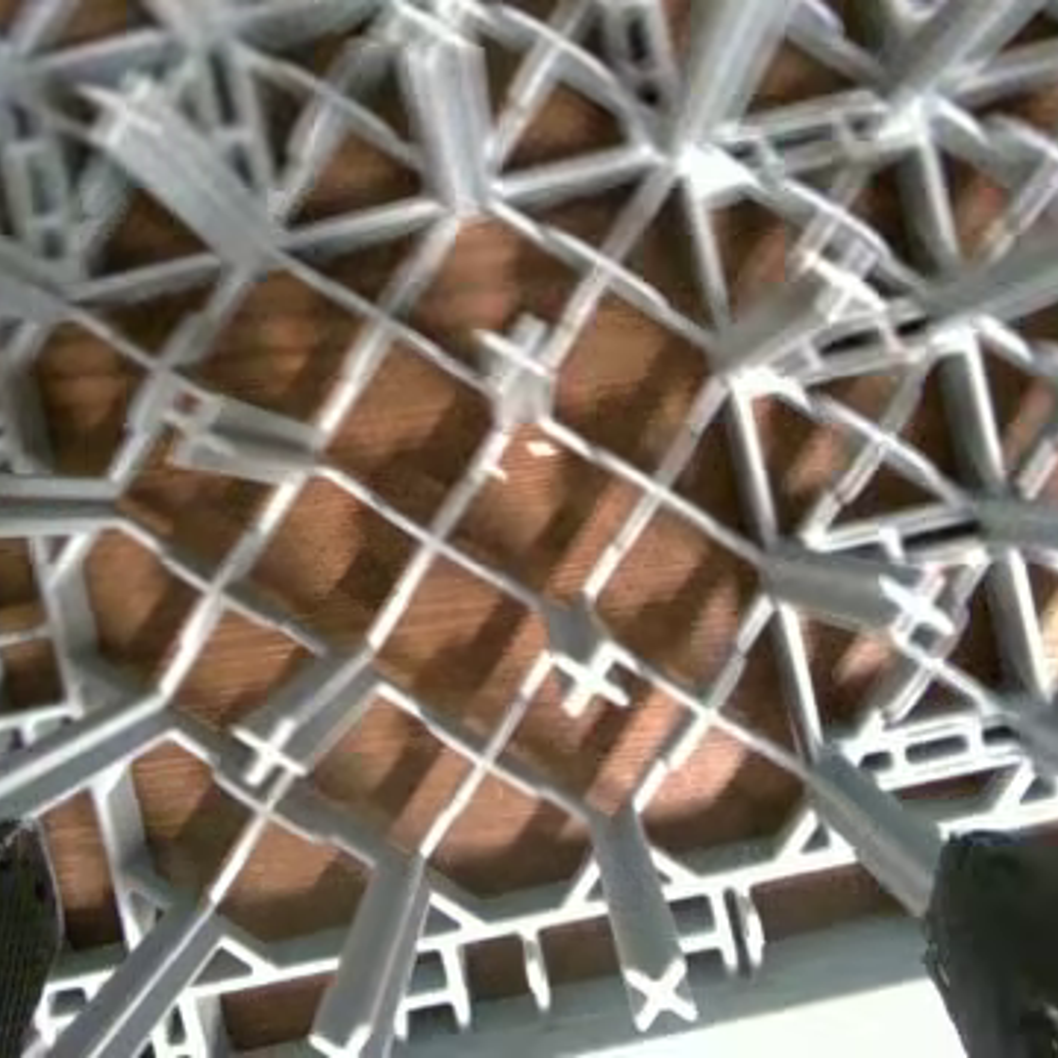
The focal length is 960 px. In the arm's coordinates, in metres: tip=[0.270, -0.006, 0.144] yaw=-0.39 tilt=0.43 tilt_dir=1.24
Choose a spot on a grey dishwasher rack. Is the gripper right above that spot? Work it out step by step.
Grey dishwasher rack: pixel (533, 442)
Spot straight below the gripper: (511, 663)
Gap right in the picture: about 0.005 m
Gap up in the picture: about 0.056 m
Picture right, in the arm's axes = (cos(yaw), sin(yaw)) = (cos(-0.39), sin(-0.39)) = (0.925, -0.380)
Picture up, in the arm's axes = (-sin(yaw), cos(yaw)) = (0.380, 0.925)
Move = gap right * picture right + gap up * picture up = 0.005 * (0.925, -0.380) + 0.056 * (0.380, 0.925) = (0.026, 0.050) m
New position = tip + move = (0.270, -0.006) + (0.026, 0.050) = (0.296, 0.044) m
Distance to move = sqrt(0.026^2 + 0.050^2) = 0.056 m
Lined up (within 0.02 m)? 0.056 >= 0.02, so no
